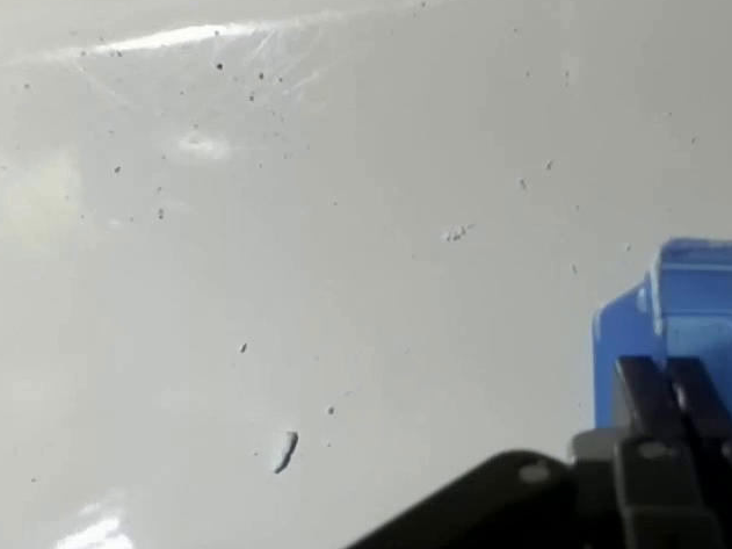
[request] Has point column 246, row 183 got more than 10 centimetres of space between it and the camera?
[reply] Yep.
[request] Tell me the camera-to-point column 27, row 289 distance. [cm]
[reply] 28.4 centimetres.
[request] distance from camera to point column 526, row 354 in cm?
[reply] 24.0 centimetres.
